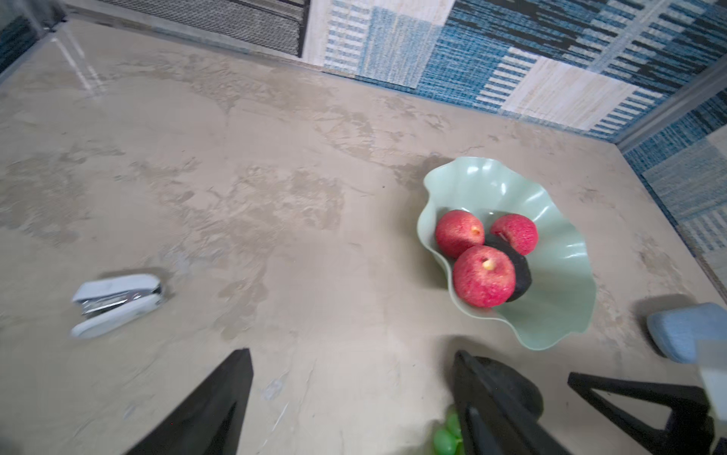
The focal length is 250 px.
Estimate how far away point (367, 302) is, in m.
0.289
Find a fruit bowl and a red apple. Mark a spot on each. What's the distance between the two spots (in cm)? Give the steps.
Fruit bowl: pixel (475, 185), depth ~ 37.1 cm
Red apple: pixel (460, 229), depth ~ 30.4 cm
Offset across the image ~ 7.7 cm
Depth offset = 37.1 - 30.4 = 6.7 cm
Straight-line distance = sqrt(offset across the image**2 + depth offset**2) = sqrt(7.7**2 + 6.7**2) = 10.2 cm
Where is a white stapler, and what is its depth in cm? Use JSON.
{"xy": [117, 299], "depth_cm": 21.5}
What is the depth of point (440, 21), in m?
0.446
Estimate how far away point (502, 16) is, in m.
0.442
